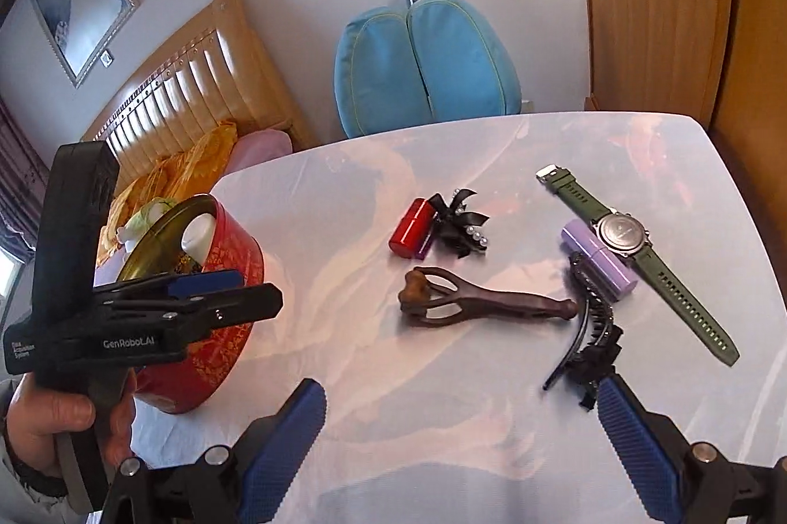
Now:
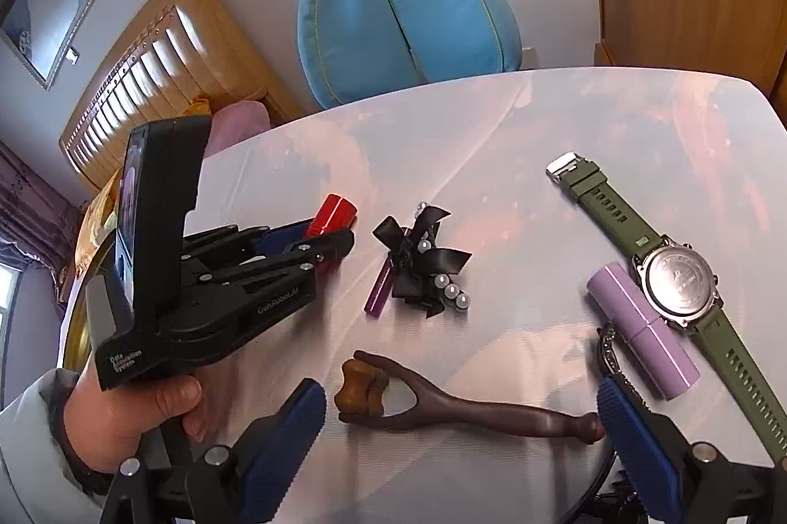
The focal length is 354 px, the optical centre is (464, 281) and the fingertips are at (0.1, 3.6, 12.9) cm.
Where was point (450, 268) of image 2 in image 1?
[476, 224]
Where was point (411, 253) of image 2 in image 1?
[451, 215]
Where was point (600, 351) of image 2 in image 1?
[572, 273]
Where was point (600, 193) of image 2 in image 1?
[570, 187]
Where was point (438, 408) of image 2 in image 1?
[471, 296]
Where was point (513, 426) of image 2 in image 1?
[517, 308]
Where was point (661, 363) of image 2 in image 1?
[612, 275]
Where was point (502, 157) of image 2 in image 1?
[508, 168]
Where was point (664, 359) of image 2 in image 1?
[612, 269]
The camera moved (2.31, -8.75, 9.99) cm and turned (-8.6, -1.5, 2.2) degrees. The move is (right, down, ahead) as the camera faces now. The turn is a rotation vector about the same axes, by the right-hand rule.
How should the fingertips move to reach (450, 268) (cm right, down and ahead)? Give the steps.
Same point in image 1: (476, 224)
Lens distortion: small
Corrected for the turn = (476, 224) rotated by (8.6, 1.5, -2.2) degrees = (483, 167)
Parallax in y = 167 - 268 = -101 px
Pixels from centre = 167 - 281 = -114 px
Depth = (focal length * move down - pixels from centre * move ahead) / parallax = (354 * (-8.75) - (-114) * 9.99) / (-101) = (-3097.5 - (-1138.86)) / (-101) = -1958.64 / (-101) = 19.4 cm
Right of the camera = (x - centre x) * depth / focal length = (450 - 464) * 19.4 / 354 = -0.8 cm
Down from the camera = (y - centre y) * depth / focal length = (268 - 281) * 19.4 / 354 = -0.7 cm
Offset = (right, down, depth) - fingertips = (-0.8, -0.7, 19.4) - (0.1, 3.6, 12.9) = (-0.9, -4.3, 6.5) cm
Between the fingers? no
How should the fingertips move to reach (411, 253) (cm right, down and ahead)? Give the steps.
Same point in image 1: (451, 215)
Lens distortion: small
Corrected for the turn = (451, 215) rotated by (8.6, 1.5, -2.2) degrees = (456, 158)
Parallax in y = 158 - 253 = -95 px
Pixels from centre = 158 - 281 = -123 px
Depth = (focal length * move down - pixels from centre * move ahead) / parallax = (354 * (-8.75) - (-123) * 9.99) / (-95) = (-3097.5 - (-1228.77)) / (-95) = -1868.73 / (-95) = 19.7 cm
Right of the camera = (x - centre x) * depth / focal length = (411 - 464) * 19.7 / 354 = -2.9 cm
Down from the camera = (y - centre y) * depth / focal length = (253 - 281) * 19.7 / 354 = -1.6 cm
Offset = (right, down, depth) - fingertips = (-2.9, -1.6, 19.7) - (0.1, 3.6, 12.9) = (-3.0, -5.2, 6.8) cm
Between the fingers? no
